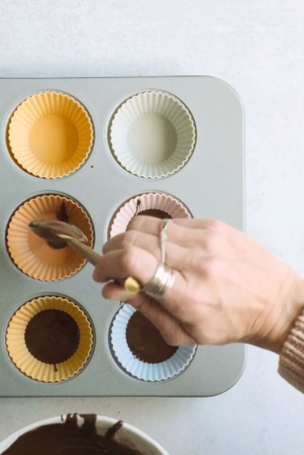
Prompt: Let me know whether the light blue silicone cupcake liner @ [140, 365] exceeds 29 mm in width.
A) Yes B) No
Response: A

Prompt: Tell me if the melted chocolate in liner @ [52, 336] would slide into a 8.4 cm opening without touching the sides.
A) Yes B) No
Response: A

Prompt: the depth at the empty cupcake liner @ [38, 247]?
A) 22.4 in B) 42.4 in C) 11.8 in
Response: A

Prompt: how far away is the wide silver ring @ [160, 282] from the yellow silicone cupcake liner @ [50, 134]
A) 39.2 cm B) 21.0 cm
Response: B

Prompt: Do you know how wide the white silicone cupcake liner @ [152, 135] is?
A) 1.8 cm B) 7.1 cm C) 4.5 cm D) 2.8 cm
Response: B

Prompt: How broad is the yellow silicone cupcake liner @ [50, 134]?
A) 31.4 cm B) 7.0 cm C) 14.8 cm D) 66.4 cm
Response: B

